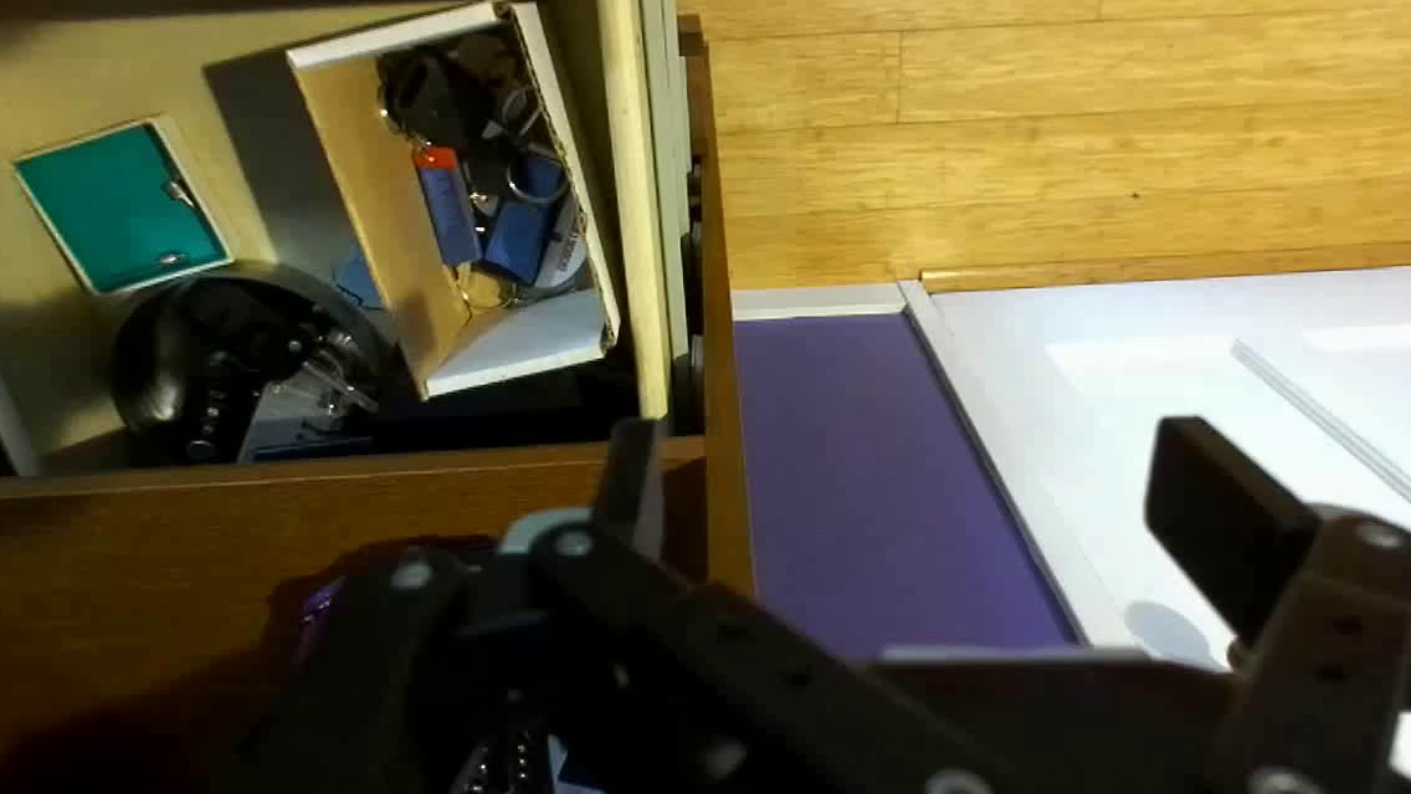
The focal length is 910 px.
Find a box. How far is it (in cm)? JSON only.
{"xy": [470, 348], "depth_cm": 40.7}
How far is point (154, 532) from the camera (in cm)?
37.8
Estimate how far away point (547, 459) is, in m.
0.37
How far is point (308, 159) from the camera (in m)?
0.43
